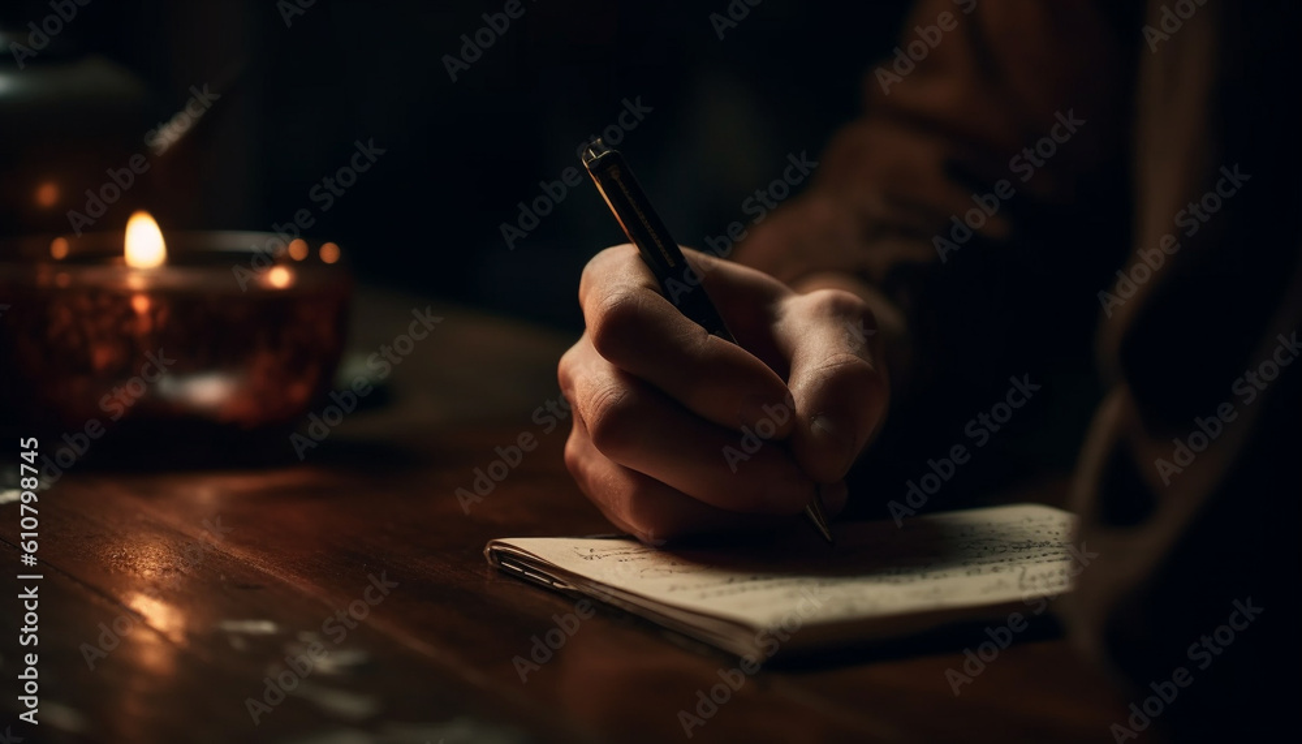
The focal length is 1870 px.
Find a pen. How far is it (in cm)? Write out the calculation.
Location: (664, 259)
Edge pixels: (594, 142), (828, 541)
Apparent size = sqrt((828 - 594)**2 + (541 - 142)**2) = 463 px
Physical size ~ 13.1 cm
Distance from the camera = focal length * physical size / apparent size = 1870 * 13.1 / 463 = 52.9 cm
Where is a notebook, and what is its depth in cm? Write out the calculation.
Location: (818, 577)
Edge pixels: (490, 562), (1073, 572)
Apparent size = sqrt((1073 - 490)**2 + (572 - 562)**2) = 583 px
Physical size ~ 14.9 cm
Distance from the camera = focal length * physical size / apparent size = 1870 * 14.9 / 583 = 47.8 cm
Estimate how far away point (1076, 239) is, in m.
0.77
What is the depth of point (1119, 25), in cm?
76.9
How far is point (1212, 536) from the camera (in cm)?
37.7
